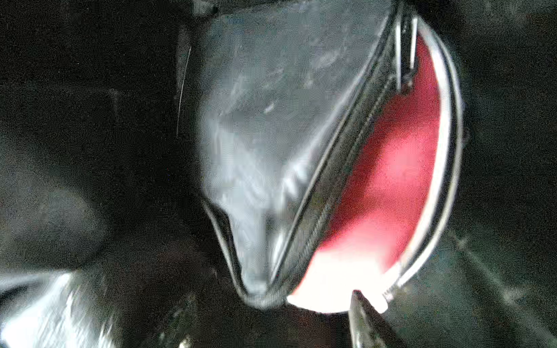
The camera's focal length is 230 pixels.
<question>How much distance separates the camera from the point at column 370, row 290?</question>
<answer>The camera is separated from the point at column 370, row 290 by 11.7 cm.</answer>
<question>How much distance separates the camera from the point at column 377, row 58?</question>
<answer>The camera is separated from the point at column 377, row 58 by 9.5 cm.</answer>
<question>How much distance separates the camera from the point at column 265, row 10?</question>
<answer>The camera is separated from the point at column 265, row 10 by 13.6 cm.</answer>
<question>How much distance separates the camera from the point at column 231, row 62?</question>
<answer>The camera is separated from the point at column 231, row 62 by 15.6 cm.</answer>
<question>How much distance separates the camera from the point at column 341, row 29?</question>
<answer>The camera is separated from the point at column 341, row 29 by 10.4 cm.</answer>
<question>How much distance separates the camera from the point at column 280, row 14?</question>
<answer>The camera is separated from the point at column 280, row 14 by 12.8 cm.</answer>
